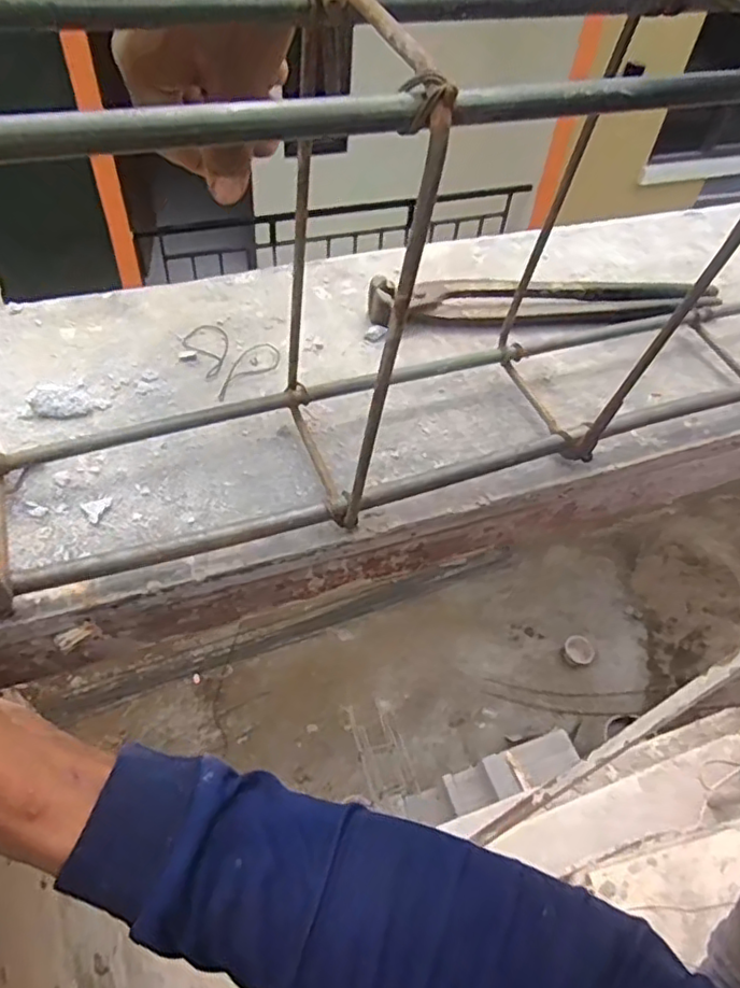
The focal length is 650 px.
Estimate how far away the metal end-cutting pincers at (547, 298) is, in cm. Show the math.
Opposite edges: (367, 300), (680, 300)
Actual size ≈ 21.0 cm
Size in pixels = 680 - 367 = 313 px
Depth = focal length · actual size / size in pixels = 650 · 21.0 / 313 = 43.6 cm
